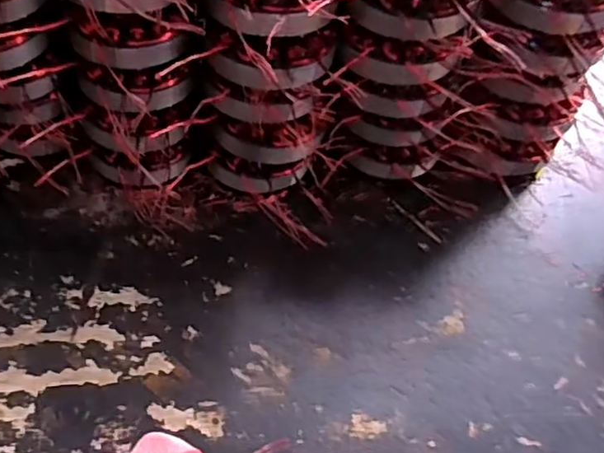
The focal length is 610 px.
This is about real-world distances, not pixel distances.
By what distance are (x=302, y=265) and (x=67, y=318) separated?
0.553 feet

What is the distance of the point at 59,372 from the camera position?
1.182 ft

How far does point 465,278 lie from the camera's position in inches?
18.49

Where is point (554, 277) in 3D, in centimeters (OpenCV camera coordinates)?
(17.9, 3.9, 48.5)

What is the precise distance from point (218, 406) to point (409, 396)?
0.12m

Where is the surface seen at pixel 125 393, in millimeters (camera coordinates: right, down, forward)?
(-112, 104, 362)

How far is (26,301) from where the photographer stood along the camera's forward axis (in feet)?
1.26

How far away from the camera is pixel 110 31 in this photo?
1.230ft

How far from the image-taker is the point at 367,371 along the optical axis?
16.02 inches

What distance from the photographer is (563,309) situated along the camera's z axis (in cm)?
46.6

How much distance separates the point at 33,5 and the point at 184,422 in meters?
0.28

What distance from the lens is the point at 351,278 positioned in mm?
448

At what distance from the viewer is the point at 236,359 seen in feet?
1.29

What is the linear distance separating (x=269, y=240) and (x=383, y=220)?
3.68 inches

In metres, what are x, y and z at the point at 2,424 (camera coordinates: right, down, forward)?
(-0.179, 0.118, 0.334)

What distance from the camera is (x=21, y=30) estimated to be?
37.0 centimetres
